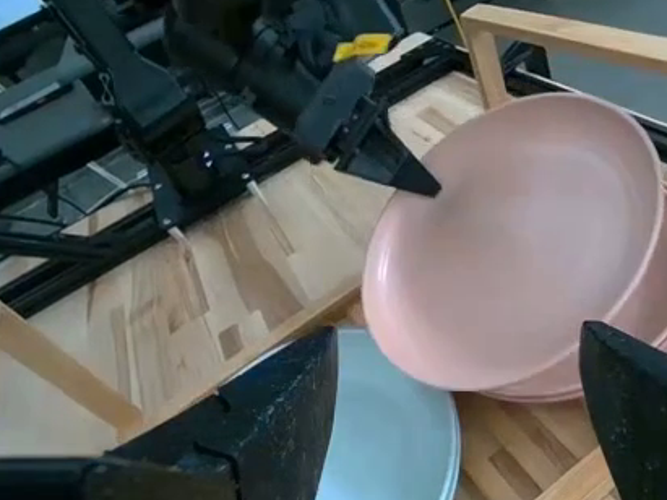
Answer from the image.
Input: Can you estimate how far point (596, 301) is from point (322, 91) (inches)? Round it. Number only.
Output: 7
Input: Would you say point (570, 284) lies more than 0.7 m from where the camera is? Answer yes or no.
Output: No.
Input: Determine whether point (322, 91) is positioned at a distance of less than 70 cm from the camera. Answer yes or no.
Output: Yes.
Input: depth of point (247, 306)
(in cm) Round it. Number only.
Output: 52
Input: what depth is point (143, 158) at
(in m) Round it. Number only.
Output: 0.63
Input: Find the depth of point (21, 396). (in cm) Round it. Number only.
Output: 34
